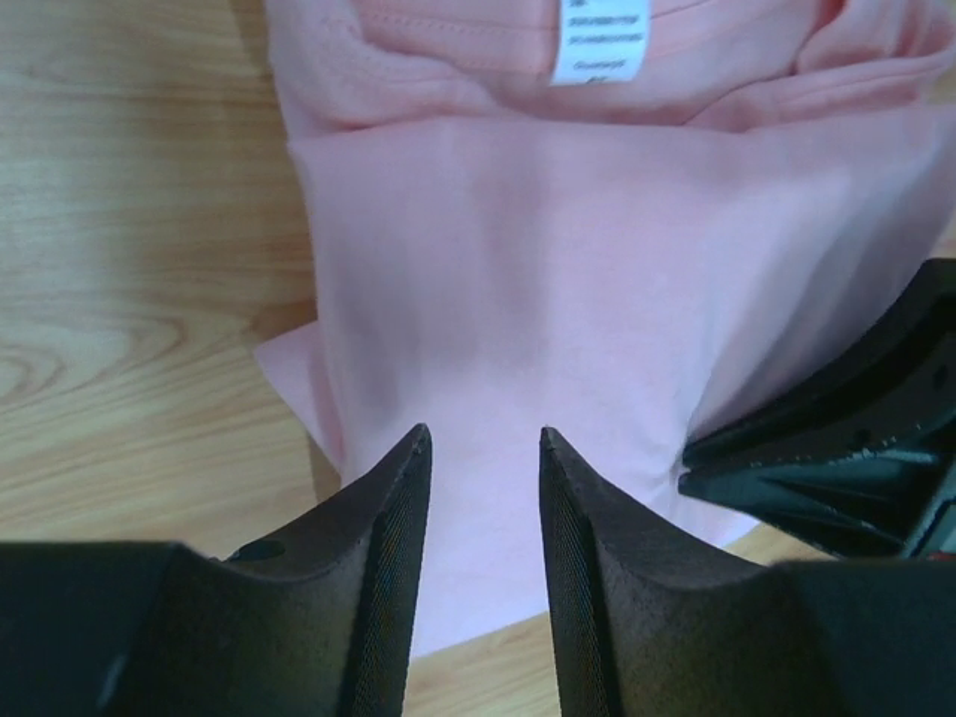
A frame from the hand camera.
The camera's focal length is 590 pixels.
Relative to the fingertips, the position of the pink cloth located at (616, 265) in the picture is higher.
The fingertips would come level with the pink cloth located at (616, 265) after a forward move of 4.5 cm.
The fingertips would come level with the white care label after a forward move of 7.7 cm.
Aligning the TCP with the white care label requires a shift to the right.
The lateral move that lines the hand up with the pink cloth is 3.7 cm to the right.
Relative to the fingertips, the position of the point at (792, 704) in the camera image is lower.
